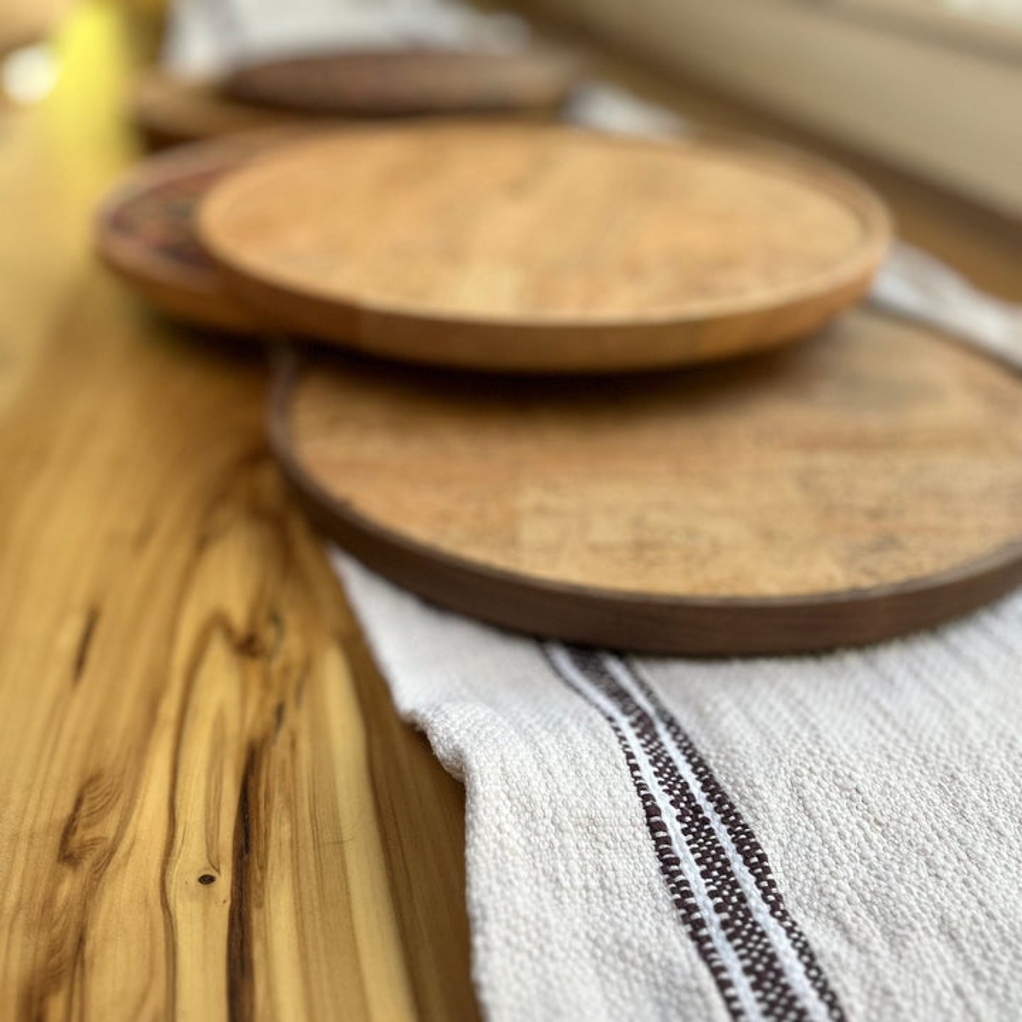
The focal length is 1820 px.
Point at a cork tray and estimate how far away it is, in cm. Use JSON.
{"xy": [545, 243], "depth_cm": 91.0}
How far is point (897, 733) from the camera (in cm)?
73.0
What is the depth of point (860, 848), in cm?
68.8
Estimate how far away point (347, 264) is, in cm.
87.4
